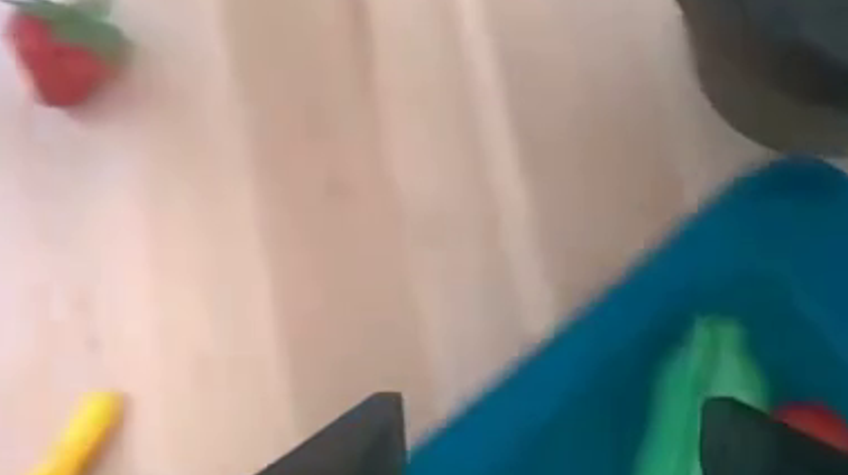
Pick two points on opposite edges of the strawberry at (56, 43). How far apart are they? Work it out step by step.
Actual span ≈ 3.8 cm
Edge pixels: (19, 64), (108, 16)
Apparent span = √((108 − 19)² + (64 − 16)²) = 101 px
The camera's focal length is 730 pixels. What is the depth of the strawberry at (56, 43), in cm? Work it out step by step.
Depth = focal length × actual span ÷ apparent span = 730 × 3.8 ÷ 101 = 27.5 cm
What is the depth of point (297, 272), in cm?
25.9
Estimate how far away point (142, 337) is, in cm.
26.7
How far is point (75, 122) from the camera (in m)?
0.282
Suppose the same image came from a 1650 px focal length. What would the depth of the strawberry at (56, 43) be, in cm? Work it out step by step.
Depth = focal length × actual span ÷ apparent span = 1650 × 3.8 ÷ 101 = 62.1 cm
